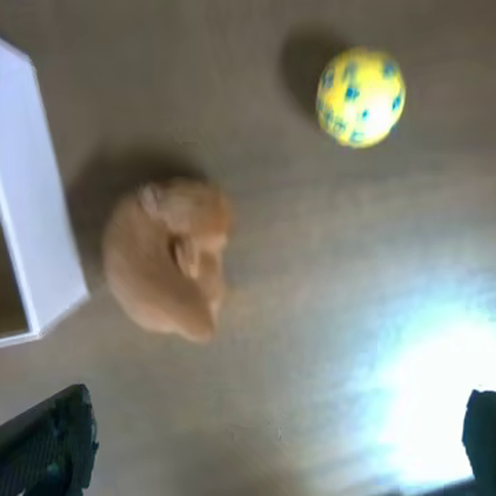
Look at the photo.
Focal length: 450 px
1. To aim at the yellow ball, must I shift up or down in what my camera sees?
up
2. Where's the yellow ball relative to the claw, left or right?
right
